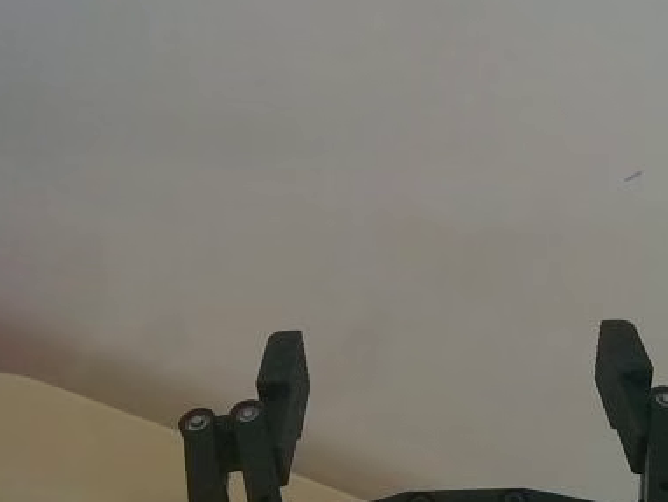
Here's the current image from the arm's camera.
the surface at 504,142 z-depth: 21.6 centimeters
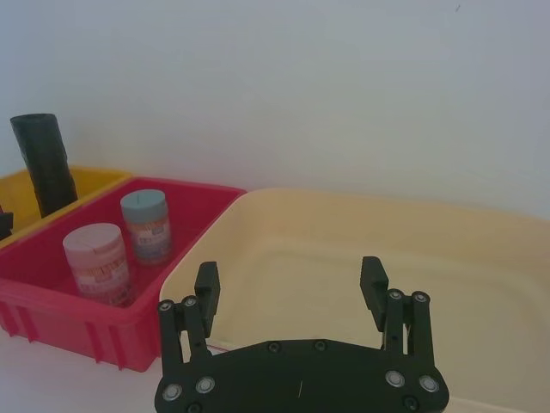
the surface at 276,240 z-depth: 43.6 centimeters
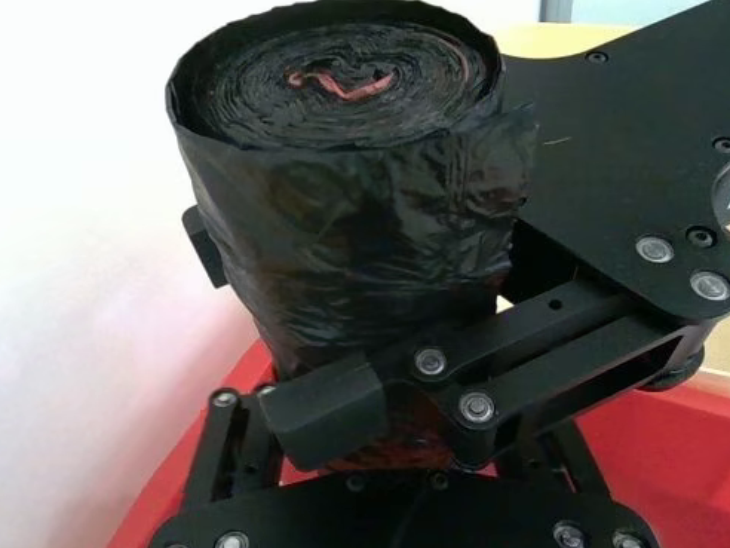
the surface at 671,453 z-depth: 25.8 centimeters
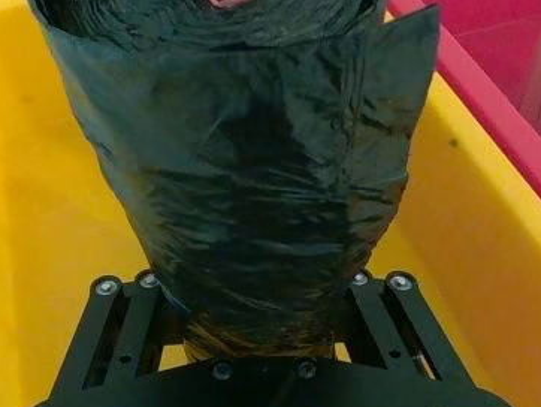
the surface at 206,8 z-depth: 8.8 centimeters
